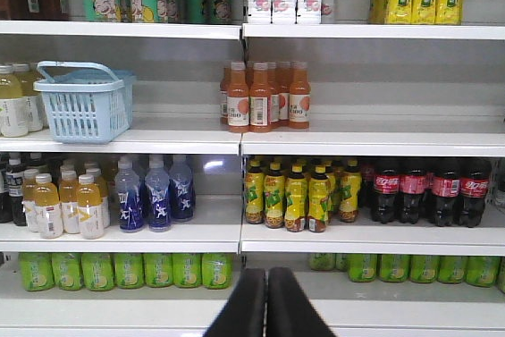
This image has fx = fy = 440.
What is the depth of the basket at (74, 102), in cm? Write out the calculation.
True size ≈ 21.9 cm
Edge pixels: (42, 101), (132, 105)
Apparent size = √((132 − 42)² + (105 − 101)²) = 90 px
Depth = focal length × true size / apparent size = 440 × 21.9 / 90 = 107.1 cm
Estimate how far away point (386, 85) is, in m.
1.355
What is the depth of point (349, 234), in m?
1.199
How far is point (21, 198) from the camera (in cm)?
136.1
